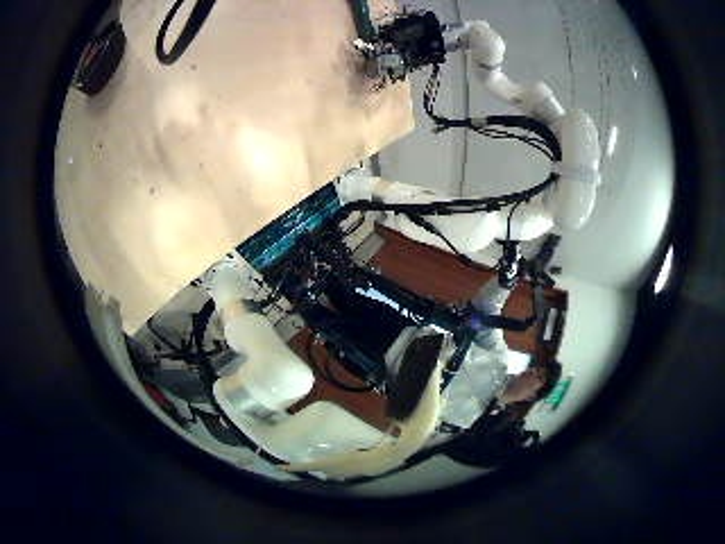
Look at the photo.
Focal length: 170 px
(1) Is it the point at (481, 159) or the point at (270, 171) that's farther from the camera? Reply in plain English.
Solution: The point at (481, 159), it's more distant.
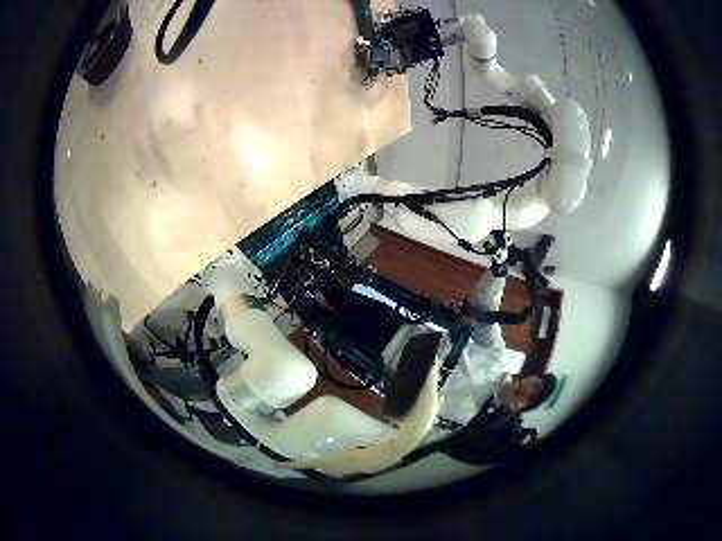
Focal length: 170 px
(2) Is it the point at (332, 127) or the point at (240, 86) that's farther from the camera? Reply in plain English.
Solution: The point at (332, 127), it's more distant.
